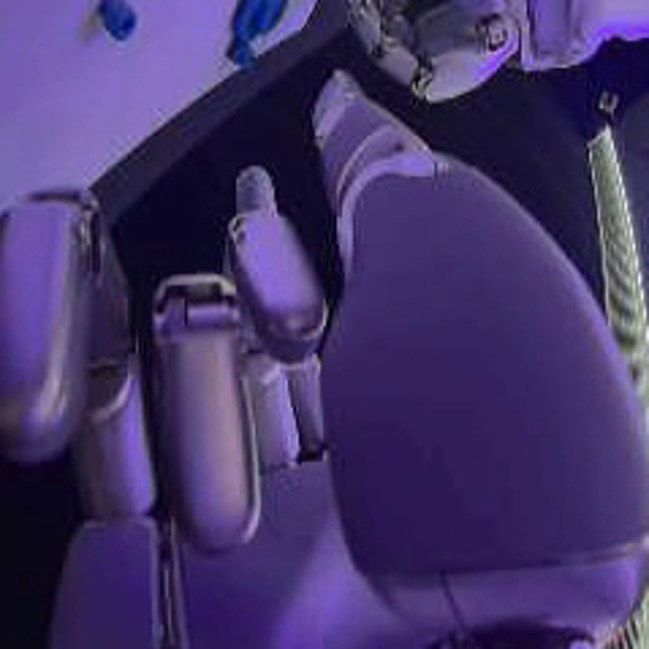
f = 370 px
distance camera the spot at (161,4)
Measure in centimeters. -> 15.7 cm
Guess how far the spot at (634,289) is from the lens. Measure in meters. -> 1.690 m
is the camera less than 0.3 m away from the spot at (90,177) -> Yes
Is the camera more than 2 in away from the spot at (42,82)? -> Yes
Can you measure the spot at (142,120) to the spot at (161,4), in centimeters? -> 9.5 cm
